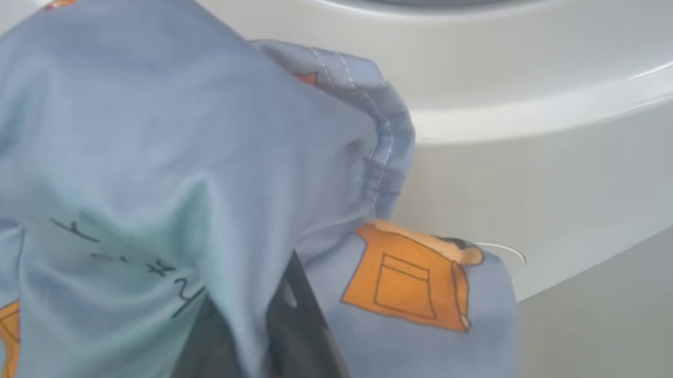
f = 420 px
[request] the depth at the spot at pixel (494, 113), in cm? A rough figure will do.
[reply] 26 cm
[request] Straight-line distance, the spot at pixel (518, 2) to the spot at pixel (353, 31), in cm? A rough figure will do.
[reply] 8 cm
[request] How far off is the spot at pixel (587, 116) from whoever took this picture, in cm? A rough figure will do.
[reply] 25 cm
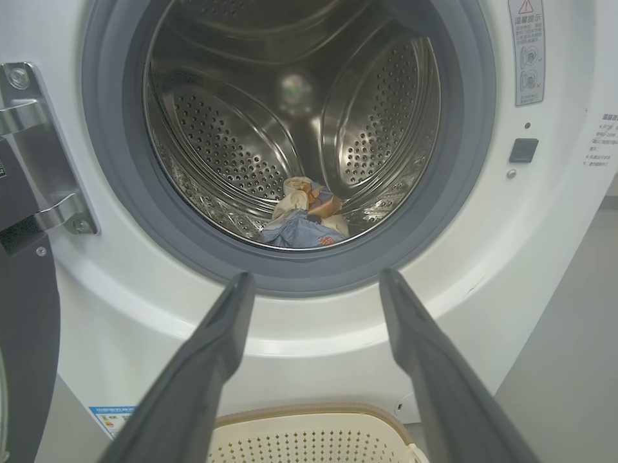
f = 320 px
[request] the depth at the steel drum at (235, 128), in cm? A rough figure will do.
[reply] 59 cm
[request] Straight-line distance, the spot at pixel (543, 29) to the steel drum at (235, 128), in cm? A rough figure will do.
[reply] 49 cm
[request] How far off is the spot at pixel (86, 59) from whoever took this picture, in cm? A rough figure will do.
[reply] 22 cm
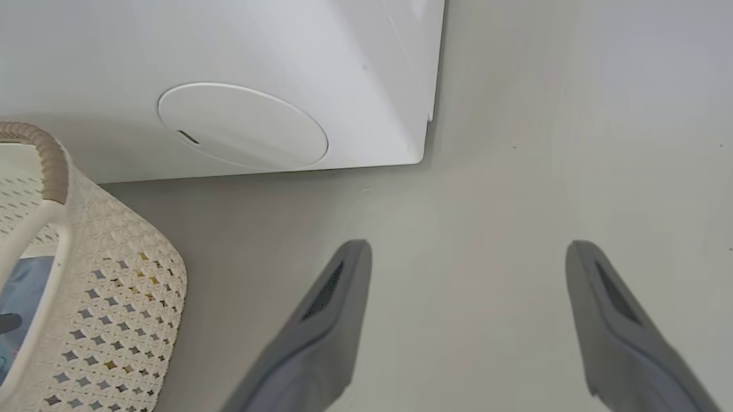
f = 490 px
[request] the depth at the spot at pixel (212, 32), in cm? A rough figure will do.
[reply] 25 cm
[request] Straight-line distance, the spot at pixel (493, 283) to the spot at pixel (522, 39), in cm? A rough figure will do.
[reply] 21 cm
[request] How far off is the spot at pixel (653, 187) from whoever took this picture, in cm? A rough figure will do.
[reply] 30 cm
